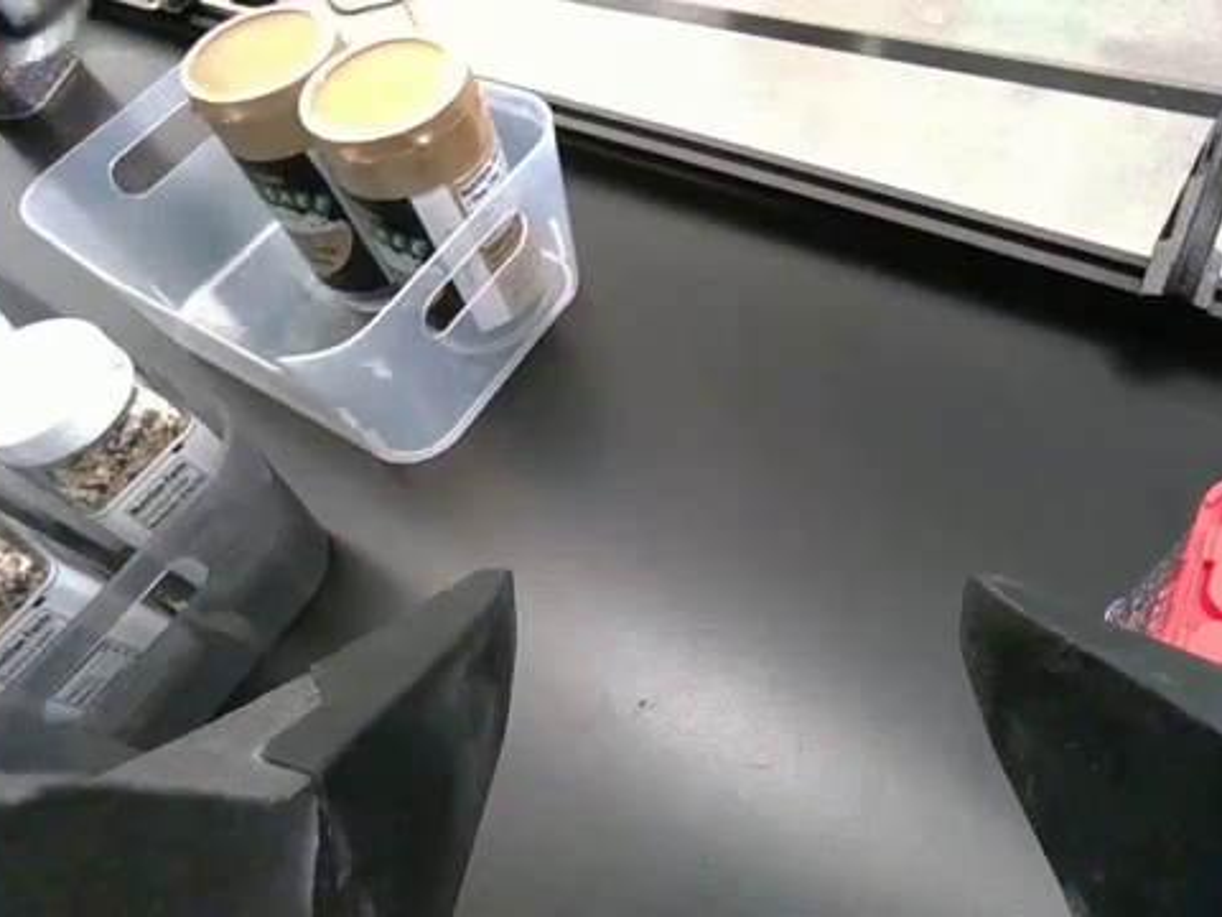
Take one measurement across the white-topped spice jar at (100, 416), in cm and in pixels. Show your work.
Actual size ≈ 3.8 cm
Edges: (43, 480), (136, 376)
Apparent size = sqrt((136 - 43)^2 + (480 - 376)^2) = 140 px
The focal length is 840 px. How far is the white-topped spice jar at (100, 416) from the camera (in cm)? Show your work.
Depth = focal length * actual size / apparent size = 840 * 3.8 / 140 = 22.8 cm
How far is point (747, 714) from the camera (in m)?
0.271
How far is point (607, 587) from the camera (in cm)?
30.4
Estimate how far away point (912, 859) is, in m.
0.242
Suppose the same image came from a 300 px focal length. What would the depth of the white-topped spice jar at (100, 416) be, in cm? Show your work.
Depth = focal length * actual size / apparent size = 300 * 3.8 / 140 = 8.1 cm
